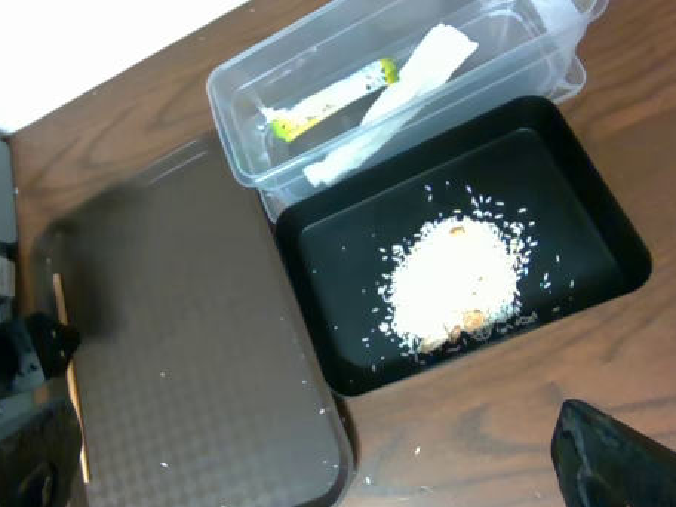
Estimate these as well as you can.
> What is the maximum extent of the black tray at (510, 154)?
Maybe 28.0 cm.
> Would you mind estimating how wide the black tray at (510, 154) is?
About 19.0 cm across.
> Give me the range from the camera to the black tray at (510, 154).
Estimated at 44.3 cm.
